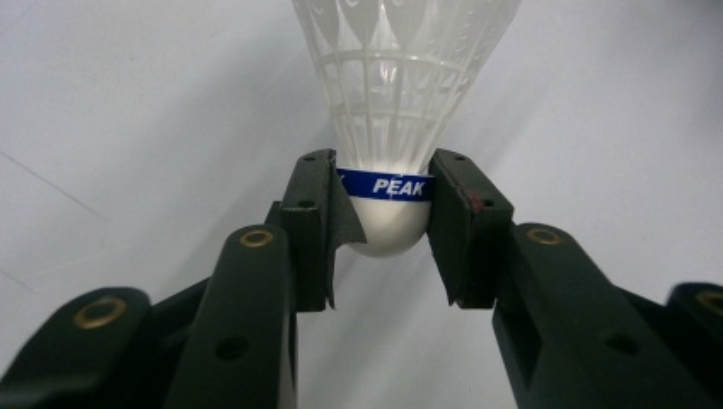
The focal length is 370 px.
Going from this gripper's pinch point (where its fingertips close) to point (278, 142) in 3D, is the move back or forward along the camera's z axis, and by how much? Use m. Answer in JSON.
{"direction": "forward", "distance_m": 0.036}

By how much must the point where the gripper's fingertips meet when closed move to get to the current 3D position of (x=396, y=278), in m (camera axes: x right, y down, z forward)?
(0.008, 0.033, 0.032)

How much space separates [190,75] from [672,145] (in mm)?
213

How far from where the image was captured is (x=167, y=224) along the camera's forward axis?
13.2cm

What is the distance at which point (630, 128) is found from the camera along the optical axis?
0.168 meters

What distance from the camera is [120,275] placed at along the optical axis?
12.7 cm

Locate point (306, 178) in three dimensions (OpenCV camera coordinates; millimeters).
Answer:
(-14, -7, 93)

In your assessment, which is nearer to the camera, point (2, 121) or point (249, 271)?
point (249, 271)

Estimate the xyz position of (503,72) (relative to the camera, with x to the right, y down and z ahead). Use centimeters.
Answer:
(6.3, -5.9, 16.5)

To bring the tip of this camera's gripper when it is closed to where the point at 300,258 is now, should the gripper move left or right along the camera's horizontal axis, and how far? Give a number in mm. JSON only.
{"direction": "left", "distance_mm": 18}

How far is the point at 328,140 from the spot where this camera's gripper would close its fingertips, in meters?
0.048

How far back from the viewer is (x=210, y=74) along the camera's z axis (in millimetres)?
146

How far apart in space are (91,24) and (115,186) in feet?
0.218

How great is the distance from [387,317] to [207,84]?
114 millimetres

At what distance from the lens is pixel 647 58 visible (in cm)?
17.7

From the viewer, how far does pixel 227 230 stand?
135mm

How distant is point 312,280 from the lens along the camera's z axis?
3.32 inches

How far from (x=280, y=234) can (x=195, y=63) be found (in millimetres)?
105

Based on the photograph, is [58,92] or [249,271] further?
[58,92]

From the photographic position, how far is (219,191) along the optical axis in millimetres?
137

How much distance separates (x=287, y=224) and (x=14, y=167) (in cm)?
11.9

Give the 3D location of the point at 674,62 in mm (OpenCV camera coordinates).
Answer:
(151, -69, 178)

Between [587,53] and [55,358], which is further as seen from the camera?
[587,53]

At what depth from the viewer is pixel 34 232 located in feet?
0.412

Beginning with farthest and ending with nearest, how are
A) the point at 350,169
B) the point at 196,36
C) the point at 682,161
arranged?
the point at 682,161 → the point at 196,36 → the point at 350,169

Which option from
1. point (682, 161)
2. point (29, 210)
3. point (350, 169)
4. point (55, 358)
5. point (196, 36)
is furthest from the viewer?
point (682, 161)

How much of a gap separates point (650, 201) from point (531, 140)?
0.060 metres
